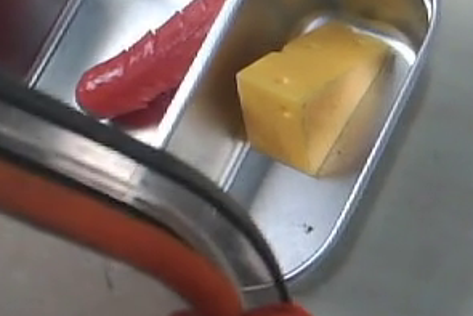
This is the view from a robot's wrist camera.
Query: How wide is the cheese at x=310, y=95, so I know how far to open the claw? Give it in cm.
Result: 4.6 cm
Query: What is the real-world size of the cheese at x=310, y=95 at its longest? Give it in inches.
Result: 2.7 in
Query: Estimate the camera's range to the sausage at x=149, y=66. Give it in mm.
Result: 357 mm
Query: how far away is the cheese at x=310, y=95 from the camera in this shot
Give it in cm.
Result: 30.8 cm
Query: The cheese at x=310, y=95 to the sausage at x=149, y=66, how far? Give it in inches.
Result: 3.4 in
